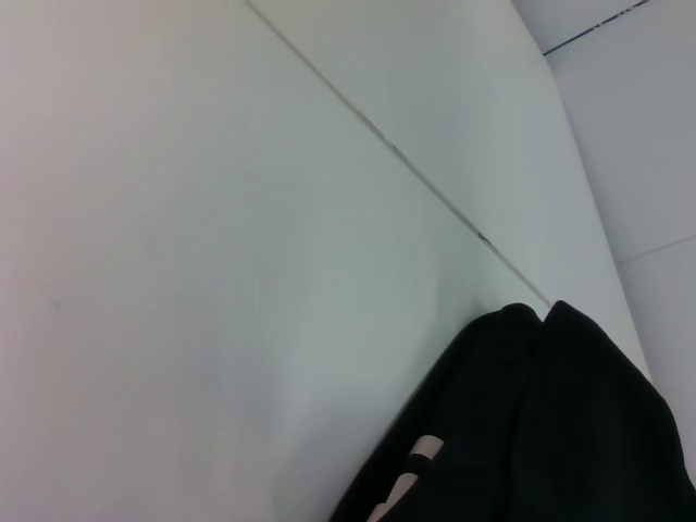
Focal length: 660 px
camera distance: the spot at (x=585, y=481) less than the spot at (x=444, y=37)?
yes
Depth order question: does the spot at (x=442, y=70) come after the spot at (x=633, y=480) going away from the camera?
yes
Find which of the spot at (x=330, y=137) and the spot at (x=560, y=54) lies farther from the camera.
the spot at (x=560, y=54)
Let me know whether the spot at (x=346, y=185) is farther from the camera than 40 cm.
no
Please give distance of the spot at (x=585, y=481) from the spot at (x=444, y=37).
38.8 cm
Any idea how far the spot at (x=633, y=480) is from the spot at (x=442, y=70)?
32.7 cm
